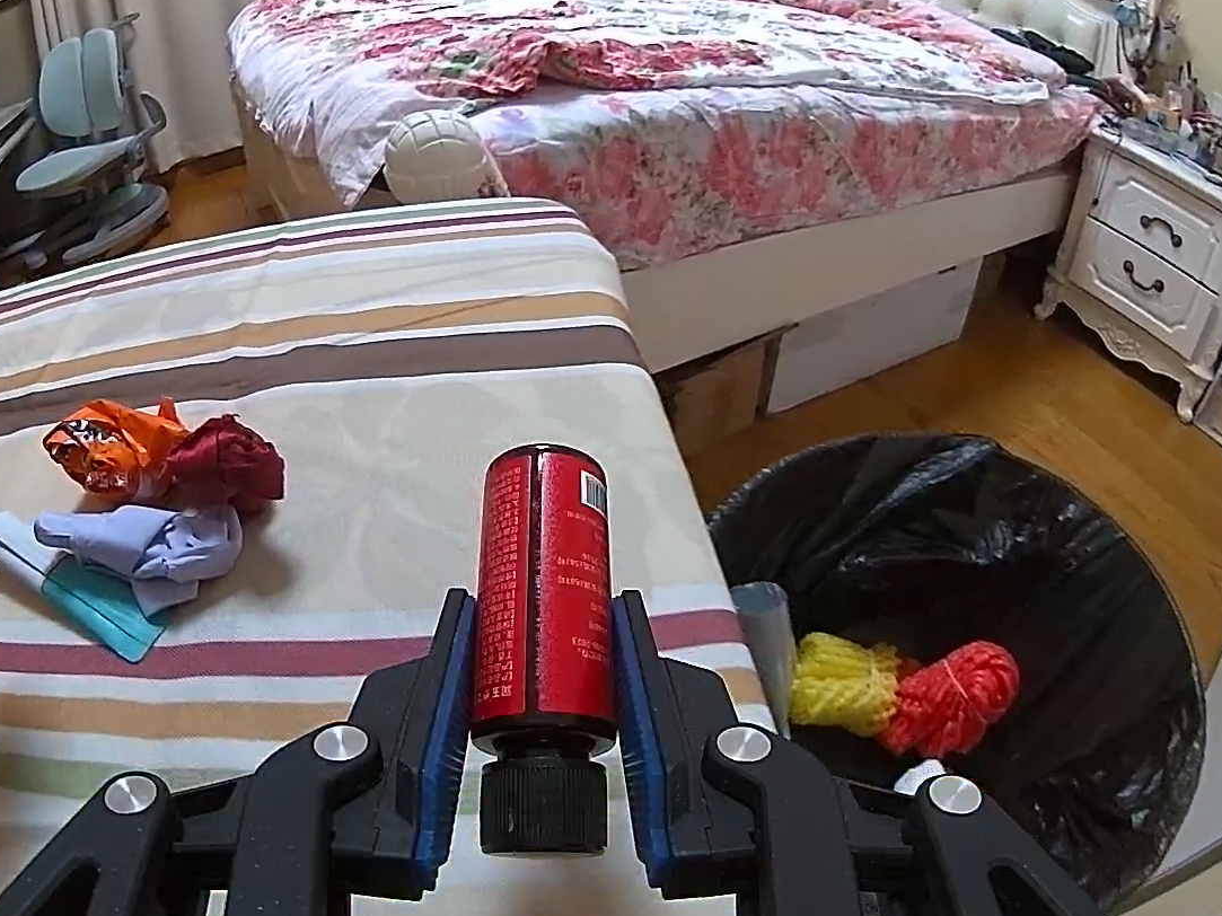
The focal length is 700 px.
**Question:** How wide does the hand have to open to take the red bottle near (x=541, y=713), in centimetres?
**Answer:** 2.1

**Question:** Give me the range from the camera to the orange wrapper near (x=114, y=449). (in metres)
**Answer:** 0.199

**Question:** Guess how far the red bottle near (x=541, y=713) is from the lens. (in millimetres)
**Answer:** 96

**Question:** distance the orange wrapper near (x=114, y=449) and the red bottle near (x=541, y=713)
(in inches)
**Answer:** 7.1

